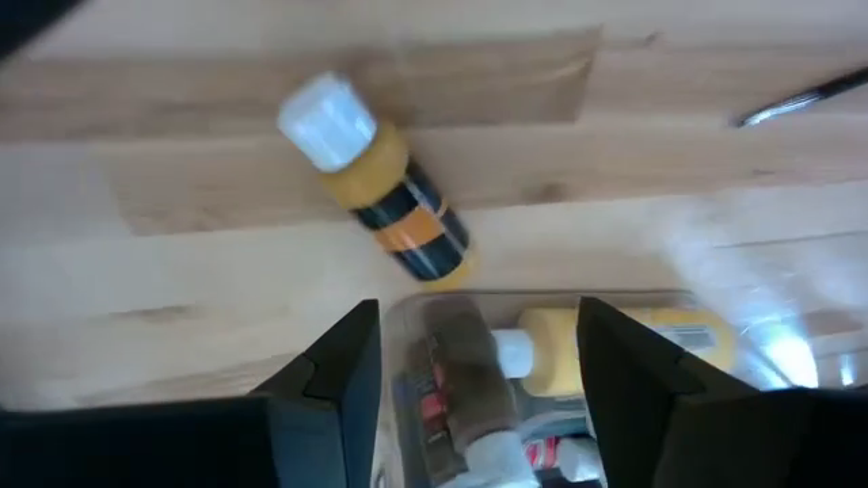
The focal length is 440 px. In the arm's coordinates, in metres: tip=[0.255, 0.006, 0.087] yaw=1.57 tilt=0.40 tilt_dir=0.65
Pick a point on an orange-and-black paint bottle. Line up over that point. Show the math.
Orange-and-black paint bottle: at (375, 180)
Spot straight below the gripper: (410, 171)
Error right in the image ≈ -0.014 m
Error up in the image ≈ 0.000 m
Image right, in the arm's axes = (cos(yaw), sin(yaw)) = (cos(1.57), sin(1.57)) = (0.001, 1.000)
Image up, in the arm's axes = (-sin(yaw), cos(yaw)) = (-1.000, 0.001)
Move = error right × image right + error up × image up = -0.014 × (0.001, 1.000) + 0.000 × (-1.000, 0.001) = (0.000, -0.014) m
Goal = tip + move = (0.255, 0.006) + (0.000, -0.014) = (0.255, -0.008) m
Length of the move = √(0.000² + (-0.014)²) = 0.014 m
Lined up before moving (within 0.02 m)? 0.014 < 0.02, so yes
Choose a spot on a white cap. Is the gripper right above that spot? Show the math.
White cap: at (327, 122)
Spot straight below the gripper: (410, 171)
Error right in the image ≈ -0.028 m
Error up in the image ≈ 0.023 m
Image right, in the arm's axes = (cos(yaw), sin(yaw)) = (cos(1.57), sin(1.57)) = (0.001, 1.000)
Image up, in the arm's axes = (-sin(yaw), cos(yaw)) = (-1.000, 0.001)
Move = error right × image right + error up × image up = -0.028 × (0.001, 1.000) + 0.023 × (-1.000, 0.001) = (-0.023, -0.028) m
Goal = tip + move = (0.255, 0.006) + (-0.023, -0.028) = (0.232, -0.022) m
Length of the move = √((-0.023)² + (-0.028)²) = 0.036 m
Lined up (within 0.02 m)? 0.036 ≥ 0.02, so no
